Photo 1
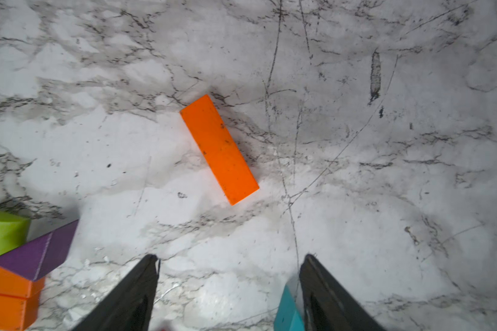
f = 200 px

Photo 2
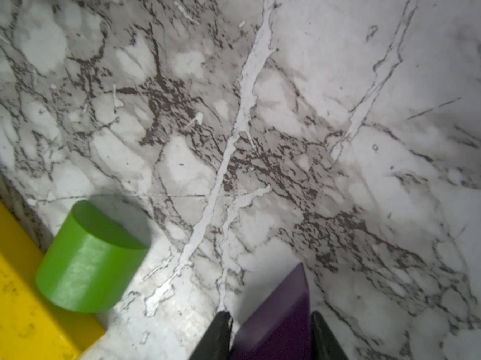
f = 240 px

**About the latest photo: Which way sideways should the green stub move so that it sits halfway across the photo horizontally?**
right

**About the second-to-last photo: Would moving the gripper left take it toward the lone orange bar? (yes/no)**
Yes

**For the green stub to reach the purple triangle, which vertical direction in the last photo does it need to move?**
down

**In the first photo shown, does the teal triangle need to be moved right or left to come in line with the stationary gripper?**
left

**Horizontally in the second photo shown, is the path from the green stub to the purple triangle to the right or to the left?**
right

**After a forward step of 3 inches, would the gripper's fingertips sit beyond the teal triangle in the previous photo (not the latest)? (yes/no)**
Yes

